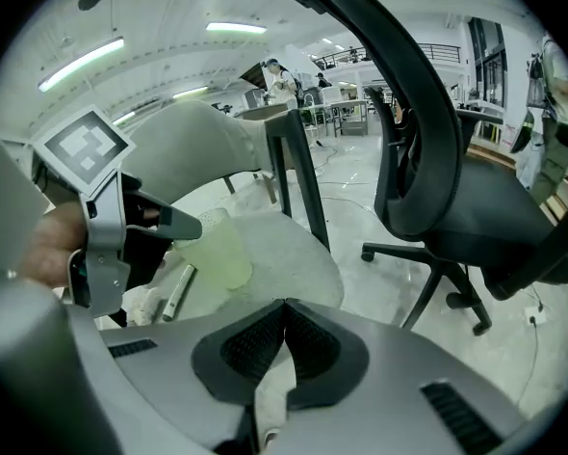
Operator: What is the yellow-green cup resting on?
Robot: The seat of a pale chair
Operator: whats closer to the camera the seat at (287, 254) or the surface at (252, 167)
Robot: seat at (287, 254)
Operator: Tell me the depth offset from the pen at (177, 292) to the surface at (173, 126). (Unit: centimeters) Number only.
Robot: 10.4
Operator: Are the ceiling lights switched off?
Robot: No, they're lit.
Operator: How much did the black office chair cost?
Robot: The photo doesn't show what the chair cost, so I can't tell.
